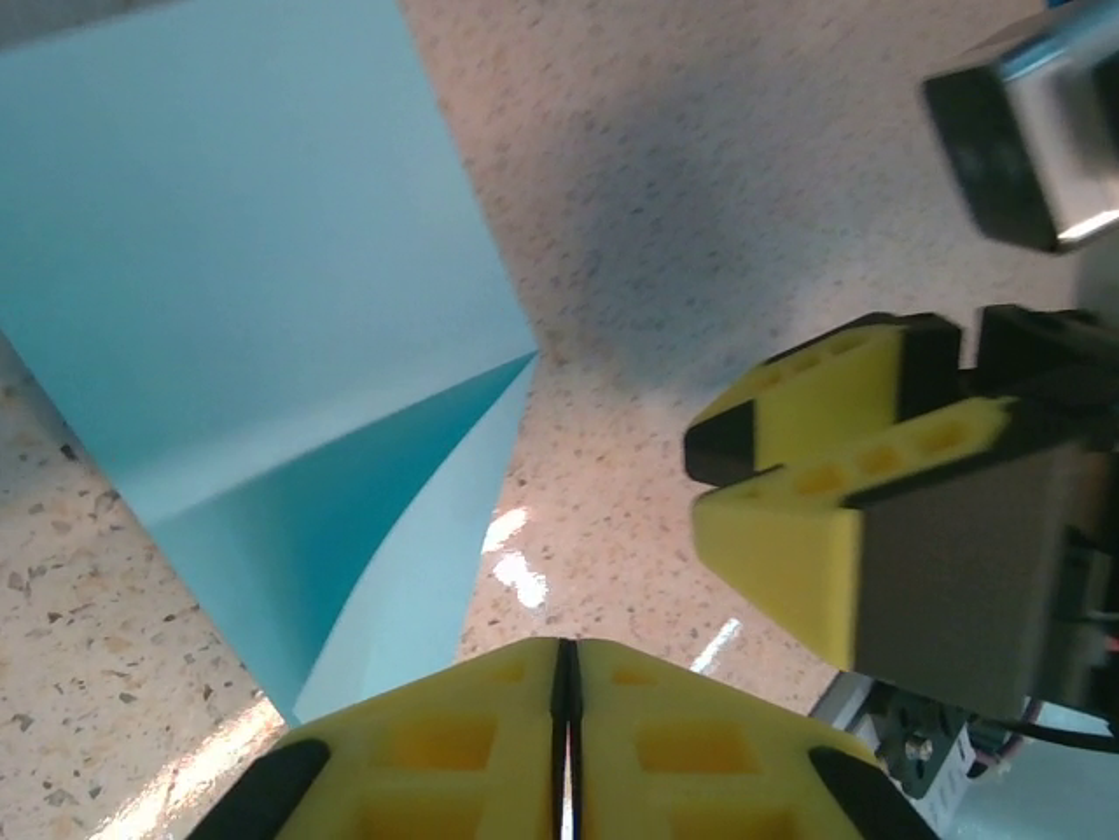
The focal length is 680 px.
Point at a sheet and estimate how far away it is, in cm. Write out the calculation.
Pixel: (264, 315)
Edges: (67, 423), (496, 247)
Size in pixels = √((496 - 67)² + (423 - 247)²) = 464 px
Actual size ≈ 11.0 cm
Depth = focal length × actual size / size in pixels = 680 × 11.0 / 464 = 16.1 cm
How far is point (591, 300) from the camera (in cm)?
21.4
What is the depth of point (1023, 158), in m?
0.129
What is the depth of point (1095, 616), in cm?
12.6
